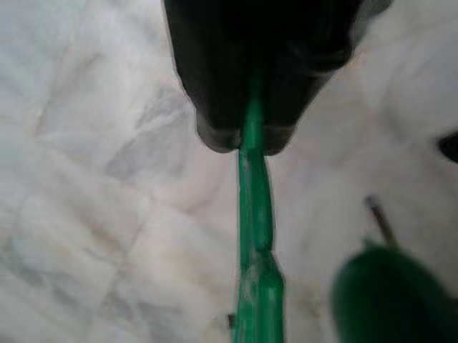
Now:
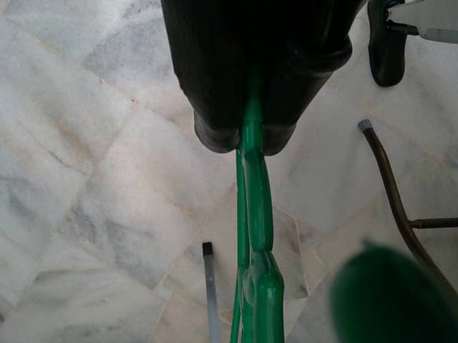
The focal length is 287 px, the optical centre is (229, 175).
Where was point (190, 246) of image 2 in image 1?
[216, 317]
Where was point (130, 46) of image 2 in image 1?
[145, 151]
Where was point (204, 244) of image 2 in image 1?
[228, 315]
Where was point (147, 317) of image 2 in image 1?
out of view
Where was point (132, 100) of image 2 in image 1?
[152, 197]
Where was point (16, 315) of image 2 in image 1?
out of view
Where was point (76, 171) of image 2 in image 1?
[109, 262]
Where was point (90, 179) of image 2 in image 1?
[121, 267]
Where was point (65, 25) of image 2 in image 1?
[86, 139]
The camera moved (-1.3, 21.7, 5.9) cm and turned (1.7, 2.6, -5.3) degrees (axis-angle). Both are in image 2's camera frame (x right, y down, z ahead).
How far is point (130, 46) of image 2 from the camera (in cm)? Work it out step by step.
Match in image 1: (145, 151)
Lens distortion: small
Corrected for the turn = (145, 151) rotated by (-1.7, -2.6, 5.3) degrees = (133, 151)
Parallax in y = 151 - 46 = 105 px
Pixels from centre = 151 - 175 = -24 px
Depth = (focal length * move down - pixels from centre * move ahead) / parallax = (287 * 21.7 - (-24) * 5.9) / 105 = (6227.9 - (-141.6)) / 105 = 6369.5 / 105 = 60.7 cm
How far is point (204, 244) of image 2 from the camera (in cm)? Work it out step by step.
Match in image 1: (228, 315)
Lens distortion: small
Corrected for the turn = (228, 315) rotated by (-1.7, -2.6, 5.3) degrees = (201, 325)
Parallax in y = 325 - 244 = 81 px
Pixels from centre = 325 - 175 = 150 px
Depth = (focal length * move down - pixels from centre * move ahead) / parallax = (287 * 21.7 - 150 * 5.9) / 81 = (6227.9 - 885) / 81 = 5342.9 / 81 = 66.0 cm
